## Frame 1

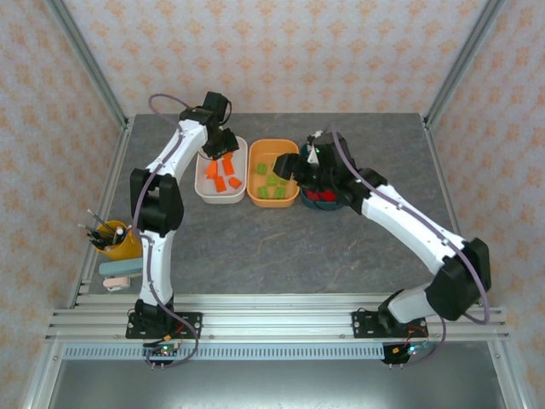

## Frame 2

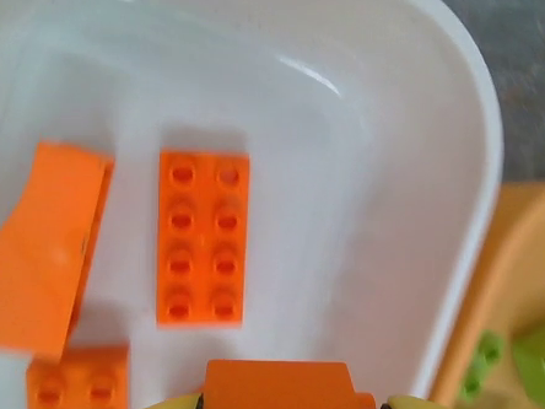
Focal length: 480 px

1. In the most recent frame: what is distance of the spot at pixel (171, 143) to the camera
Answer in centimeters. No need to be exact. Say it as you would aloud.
Eighteen centimetres.
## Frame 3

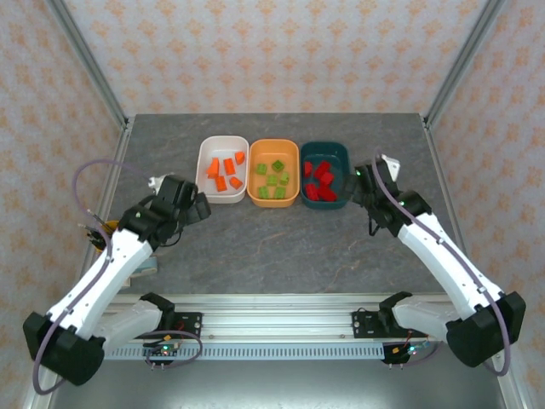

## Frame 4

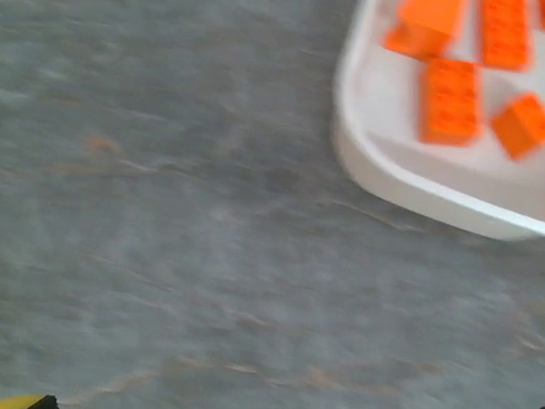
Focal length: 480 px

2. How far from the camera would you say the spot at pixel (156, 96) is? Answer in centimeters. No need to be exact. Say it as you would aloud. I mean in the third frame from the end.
Seventeen centimetres.
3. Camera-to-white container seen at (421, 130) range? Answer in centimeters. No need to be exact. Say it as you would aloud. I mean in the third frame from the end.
Sixteen centimetres.
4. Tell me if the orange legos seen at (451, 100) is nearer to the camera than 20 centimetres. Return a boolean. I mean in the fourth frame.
False
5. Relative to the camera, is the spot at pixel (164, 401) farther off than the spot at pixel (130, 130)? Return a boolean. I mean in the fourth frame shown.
False
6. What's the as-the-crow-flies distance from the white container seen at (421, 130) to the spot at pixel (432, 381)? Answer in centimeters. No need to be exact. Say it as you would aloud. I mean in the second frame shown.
Eight centimetres.
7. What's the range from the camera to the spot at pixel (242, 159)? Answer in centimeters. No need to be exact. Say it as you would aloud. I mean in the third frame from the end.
Seventeen centimetres.
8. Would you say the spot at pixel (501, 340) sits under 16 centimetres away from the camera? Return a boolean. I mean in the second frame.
False
